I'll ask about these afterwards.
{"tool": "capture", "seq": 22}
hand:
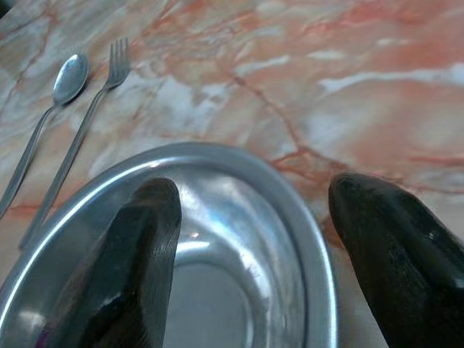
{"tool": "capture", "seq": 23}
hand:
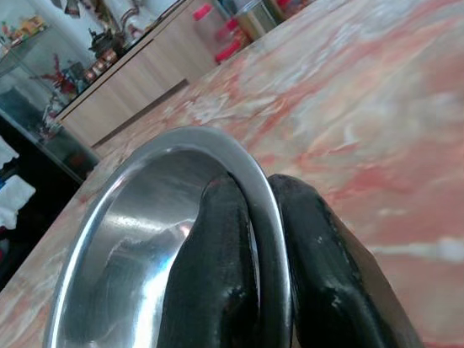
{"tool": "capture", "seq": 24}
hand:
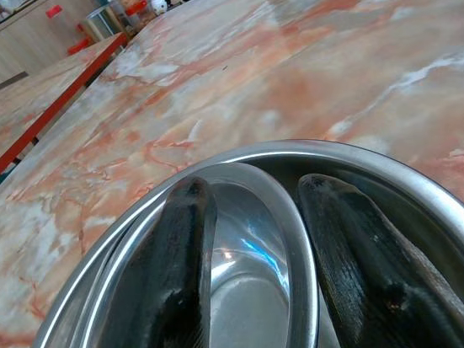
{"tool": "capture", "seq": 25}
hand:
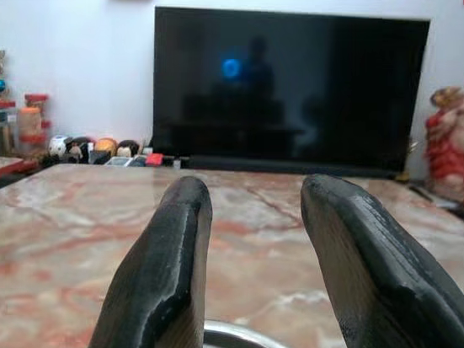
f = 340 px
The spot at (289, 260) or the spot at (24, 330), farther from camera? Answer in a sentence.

Checking the spot at (289, 260) against the spot at (24, 330), the farther from the camera turns out to be the spot at (289, 260).

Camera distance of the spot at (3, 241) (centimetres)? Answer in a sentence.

The spot at (3, 241) sits 45.3cm from the camera.

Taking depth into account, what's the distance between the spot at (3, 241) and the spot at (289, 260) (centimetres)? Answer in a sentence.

The spot at (3, 241) and the spot at (289, 260) sit about 38.6cm from each other.

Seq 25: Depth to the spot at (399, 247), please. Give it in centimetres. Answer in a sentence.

Judging by eye, the spot at (399, 247) is 6.5cm from the camera.

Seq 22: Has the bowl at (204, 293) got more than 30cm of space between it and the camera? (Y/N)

N

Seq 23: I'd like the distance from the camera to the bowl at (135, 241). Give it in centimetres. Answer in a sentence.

Seen from the camera, the bowl at (135, 241) lies at a depth of 14.6cm.

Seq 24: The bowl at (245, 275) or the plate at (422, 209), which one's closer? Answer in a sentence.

Of the plate at (422, 209) and the bowl at (245, 275), the lower depth value goes to the plate.

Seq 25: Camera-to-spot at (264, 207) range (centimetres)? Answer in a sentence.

Looking through the camera, the spot at (264, 207) is about 63.3cm away.

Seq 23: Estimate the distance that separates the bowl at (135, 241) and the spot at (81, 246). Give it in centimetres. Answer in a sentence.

The vector from the bowl at (135, 241) to the spot at (81, 246) has a length of 2.2cm.

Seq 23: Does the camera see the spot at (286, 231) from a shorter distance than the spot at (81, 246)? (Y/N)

Y

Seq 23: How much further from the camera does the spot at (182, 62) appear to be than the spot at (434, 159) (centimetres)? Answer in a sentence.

The spot at (182, 62) is more remote from the camera than the spot at (434, 159) by 82.8cm.

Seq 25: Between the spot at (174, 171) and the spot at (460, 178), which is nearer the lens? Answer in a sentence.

Looking at the spot at (460, 178) and the spot at (174, 171), what sits nearer the lens is the spot at (174, 171).

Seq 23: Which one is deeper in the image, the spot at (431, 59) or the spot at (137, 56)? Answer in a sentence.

Between the spot at (137, 56) and the spot at (431, 59), the one lying at greater depth is the spot at (137, 56).

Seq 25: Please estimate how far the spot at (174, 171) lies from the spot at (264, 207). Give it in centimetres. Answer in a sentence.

A straight line from the spot at (174, 171) to the spot at (264, 207) would be 32.9cm long.

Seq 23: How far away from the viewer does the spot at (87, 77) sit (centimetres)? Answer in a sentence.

The spot at (87, 77) lies at roughly 118.7cm from the camera.

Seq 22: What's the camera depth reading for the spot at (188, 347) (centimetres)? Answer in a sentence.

From where the picture was taken, the spot at (188, 347) is about 13.0cm away.

